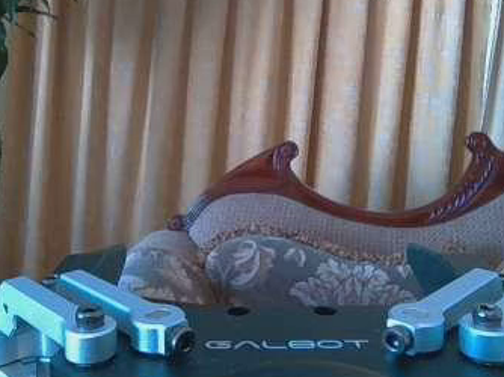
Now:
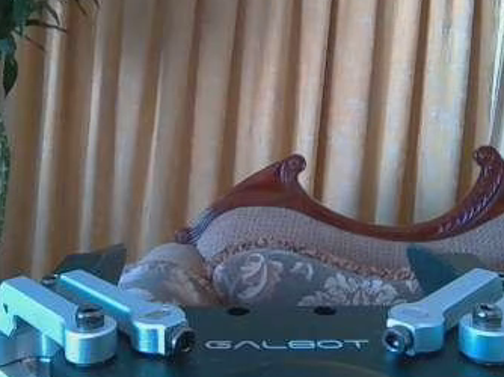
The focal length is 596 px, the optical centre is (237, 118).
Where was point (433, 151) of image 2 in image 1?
[425, 138]
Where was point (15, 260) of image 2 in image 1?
[8, 248]
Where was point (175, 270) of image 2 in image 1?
[168, 257]
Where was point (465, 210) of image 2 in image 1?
[456, 196]
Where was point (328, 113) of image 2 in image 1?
[320, 100]
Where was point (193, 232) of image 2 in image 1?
[186, 220]
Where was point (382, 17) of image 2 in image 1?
[374, 3]
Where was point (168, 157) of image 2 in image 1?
[160, 144]
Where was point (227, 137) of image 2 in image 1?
[219, 125]
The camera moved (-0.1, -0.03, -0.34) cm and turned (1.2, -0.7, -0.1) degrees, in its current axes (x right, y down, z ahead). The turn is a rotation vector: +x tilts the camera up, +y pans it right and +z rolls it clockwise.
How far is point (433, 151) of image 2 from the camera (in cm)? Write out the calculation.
Match in image 1: (425, 138)
Lens distortion: small
Without the rotation = (425, 138) rotated by (-1.2, 0.7, 0.1) degrees = (433, 151)
Disparity in x = 433 - 433 = 0 px, too small to triangulate
Depth: about 225.1 cm
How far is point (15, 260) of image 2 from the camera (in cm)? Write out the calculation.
Match in image 1: (8, 248)
Lens distortion: small
Without the rotation = (8, 248) rotated by (-1.2, 0.7, 0.1) degrees = (15, 260)
Disparity in x = 15 - 15 = 0 px, too small to triangulate
Depth: about 248.7 cm
